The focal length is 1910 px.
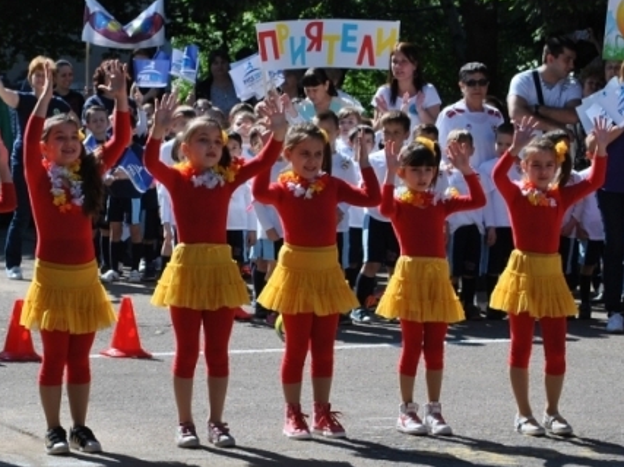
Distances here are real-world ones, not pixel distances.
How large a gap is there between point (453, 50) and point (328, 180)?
17.2 meters

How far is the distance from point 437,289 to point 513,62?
19.6 meters

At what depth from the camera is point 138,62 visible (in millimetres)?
18885

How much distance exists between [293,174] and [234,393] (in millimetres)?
1935

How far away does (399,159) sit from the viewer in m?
10.7

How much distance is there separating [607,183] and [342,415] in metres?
4.80

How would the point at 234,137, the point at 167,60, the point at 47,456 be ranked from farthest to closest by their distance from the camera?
the point at 167,60 → the point at 234,137 → the point at 47,456

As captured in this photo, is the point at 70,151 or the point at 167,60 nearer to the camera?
the point at 70,151

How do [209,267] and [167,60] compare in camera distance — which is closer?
[209,267]

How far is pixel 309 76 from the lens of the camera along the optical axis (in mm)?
15136

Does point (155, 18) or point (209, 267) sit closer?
point (209, 267)

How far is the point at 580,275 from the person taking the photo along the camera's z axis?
51.2ft

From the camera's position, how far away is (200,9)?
26.4 metres

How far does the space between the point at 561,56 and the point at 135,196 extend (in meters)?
4.05

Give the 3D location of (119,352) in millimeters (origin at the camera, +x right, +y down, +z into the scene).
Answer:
(-1315, 813, 12955)

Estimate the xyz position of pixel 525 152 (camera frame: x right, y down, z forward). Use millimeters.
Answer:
(1181, -450, 10667)

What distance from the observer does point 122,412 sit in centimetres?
1087

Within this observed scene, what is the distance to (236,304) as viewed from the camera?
9850 mm

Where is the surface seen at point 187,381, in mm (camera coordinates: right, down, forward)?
(-648, 774, 9926)

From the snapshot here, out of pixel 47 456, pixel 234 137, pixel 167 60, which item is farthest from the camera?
pixel 167 60

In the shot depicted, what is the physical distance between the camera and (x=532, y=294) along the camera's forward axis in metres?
10.4

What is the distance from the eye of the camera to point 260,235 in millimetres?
14994

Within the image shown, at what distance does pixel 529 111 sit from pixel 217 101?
5112mm
